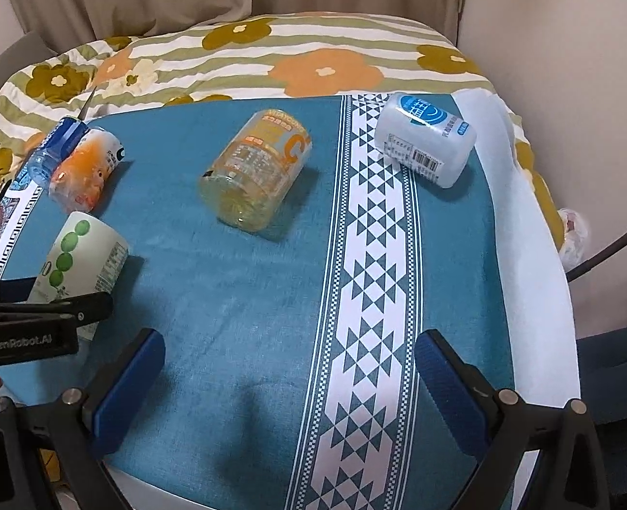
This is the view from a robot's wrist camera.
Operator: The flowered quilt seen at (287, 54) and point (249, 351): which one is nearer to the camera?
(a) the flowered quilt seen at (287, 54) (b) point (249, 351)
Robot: b
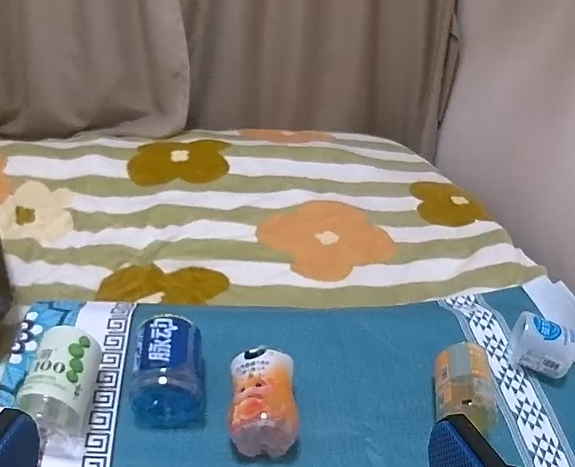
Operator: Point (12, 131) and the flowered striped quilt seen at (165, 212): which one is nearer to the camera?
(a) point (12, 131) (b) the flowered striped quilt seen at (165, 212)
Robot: b
